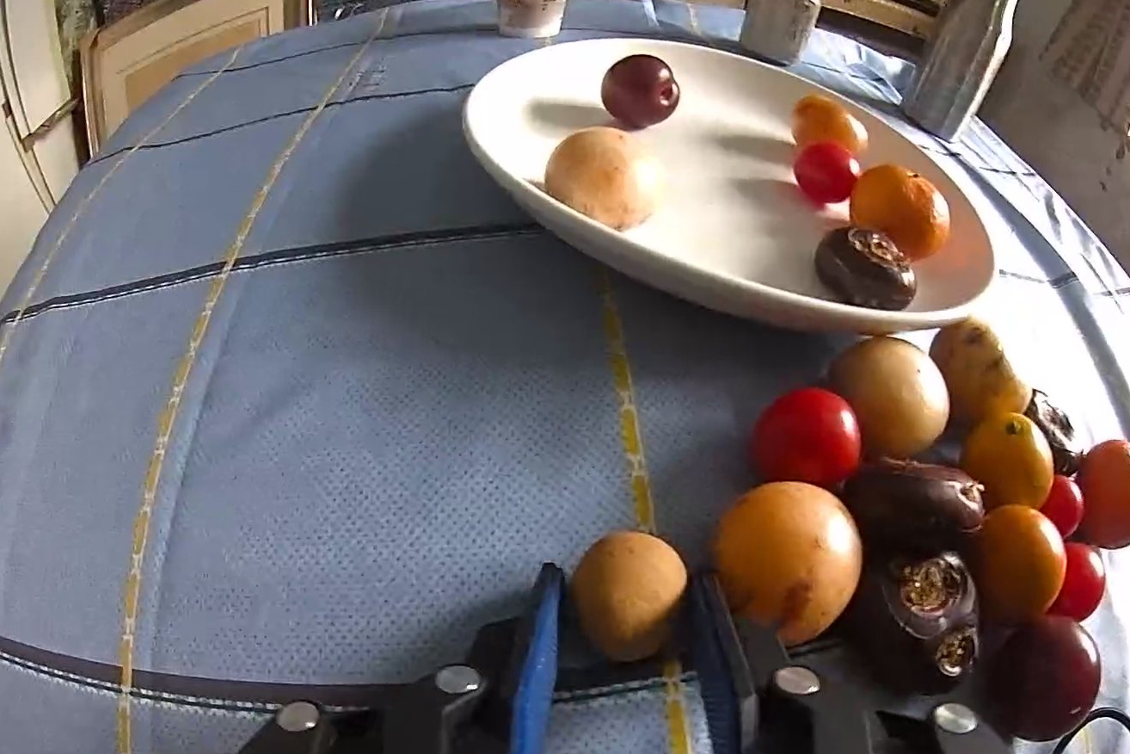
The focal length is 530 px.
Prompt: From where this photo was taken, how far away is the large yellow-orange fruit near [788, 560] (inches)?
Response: 4.4 inches.

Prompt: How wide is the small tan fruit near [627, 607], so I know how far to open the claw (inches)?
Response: Maybe 1.0 inches.

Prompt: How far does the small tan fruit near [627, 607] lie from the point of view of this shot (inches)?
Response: Its depth is about 4.3 inches.

